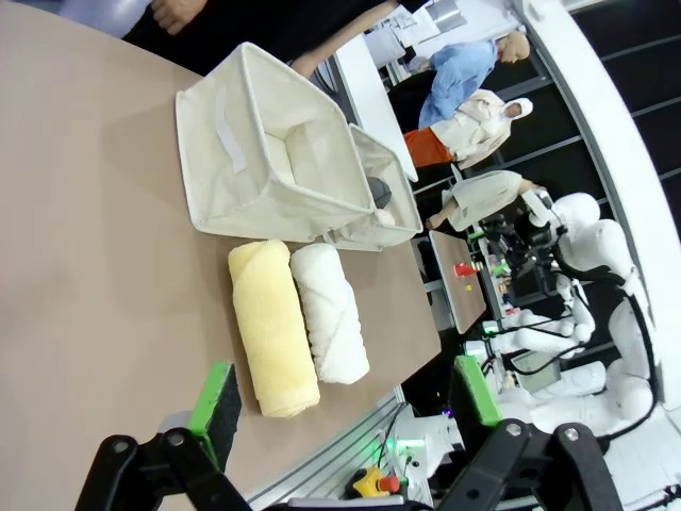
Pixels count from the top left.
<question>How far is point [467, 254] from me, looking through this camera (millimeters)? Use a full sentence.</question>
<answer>The camera is separated from point [467, 254] by 2770 mm.</answer>
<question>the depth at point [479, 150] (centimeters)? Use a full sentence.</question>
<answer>Point [479, 150] has a depth from the camera of 302.9 cm.</answer>
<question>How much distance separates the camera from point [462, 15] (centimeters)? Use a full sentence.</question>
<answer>Point [462, 15] is at a depth of 379.8 cm.</answer>
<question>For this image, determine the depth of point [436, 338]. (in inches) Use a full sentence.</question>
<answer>Relative to the camera, point [436, 338] sits at a depth of 46.0 in.</answer>
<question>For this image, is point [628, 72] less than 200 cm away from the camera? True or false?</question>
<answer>False</answer>
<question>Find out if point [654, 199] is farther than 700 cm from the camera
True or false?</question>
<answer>False</answer>
